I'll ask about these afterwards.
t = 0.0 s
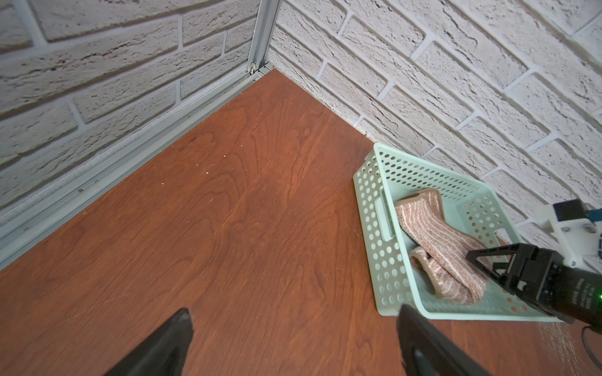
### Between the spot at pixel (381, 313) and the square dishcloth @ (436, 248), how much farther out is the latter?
Roughly 67 mm farther from the camera.

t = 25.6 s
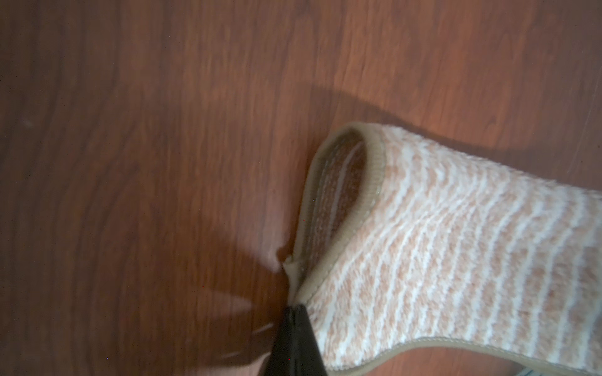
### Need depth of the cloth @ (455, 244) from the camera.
It's 108 mm away.

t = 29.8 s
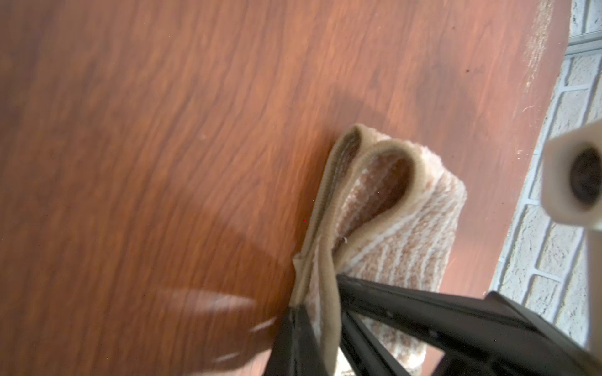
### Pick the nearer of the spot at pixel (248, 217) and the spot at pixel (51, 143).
The spot at pixel (51, 143).

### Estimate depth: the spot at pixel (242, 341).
Approximately 91 mm.

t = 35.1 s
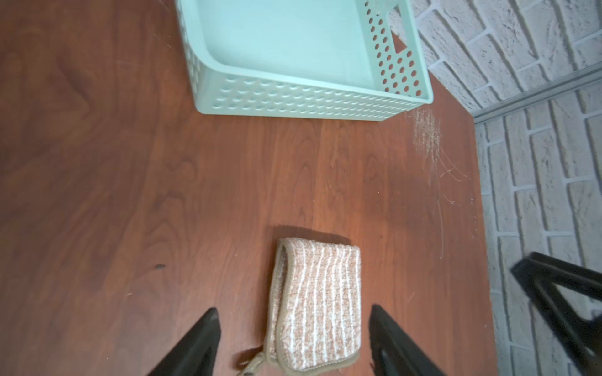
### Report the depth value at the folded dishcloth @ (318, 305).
It's about 233 mm away.

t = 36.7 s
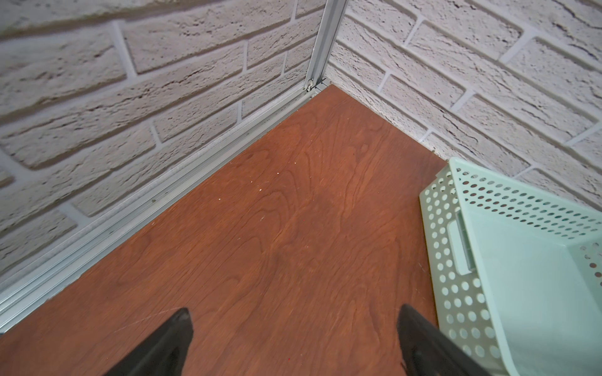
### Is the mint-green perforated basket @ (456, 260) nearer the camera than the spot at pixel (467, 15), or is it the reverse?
Looks like the mint-green perforated basket @ (456, 260).

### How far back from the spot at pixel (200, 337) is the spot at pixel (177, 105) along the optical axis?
The gap is 62 mm.

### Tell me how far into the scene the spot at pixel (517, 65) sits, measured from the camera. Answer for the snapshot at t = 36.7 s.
338 mm.

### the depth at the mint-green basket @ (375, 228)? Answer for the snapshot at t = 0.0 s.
332 mm, roughly.

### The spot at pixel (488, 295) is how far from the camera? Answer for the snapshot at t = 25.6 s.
Its depth is about 119 mm.

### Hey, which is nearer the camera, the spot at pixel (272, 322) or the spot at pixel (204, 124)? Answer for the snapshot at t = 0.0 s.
That would be the spot at pixel (272, 322).

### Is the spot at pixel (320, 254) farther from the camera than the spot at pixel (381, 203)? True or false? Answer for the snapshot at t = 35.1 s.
false

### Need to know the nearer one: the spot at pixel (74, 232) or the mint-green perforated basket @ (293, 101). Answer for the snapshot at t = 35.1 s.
The spot at pixel (74, 232) is closer to the camera.

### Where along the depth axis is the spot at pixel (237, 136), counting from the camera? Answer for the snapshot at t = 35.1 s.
Roughly 228 mm.

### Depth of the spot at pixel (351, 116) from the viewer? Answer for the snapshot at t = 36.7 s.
I'd estimate 449 mm.

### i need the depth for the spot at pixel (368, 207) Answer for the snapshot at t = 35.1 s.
325 mm.

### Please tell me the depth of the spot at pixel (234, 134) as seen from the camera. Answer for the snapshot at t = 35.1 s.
226 mm from the camera.

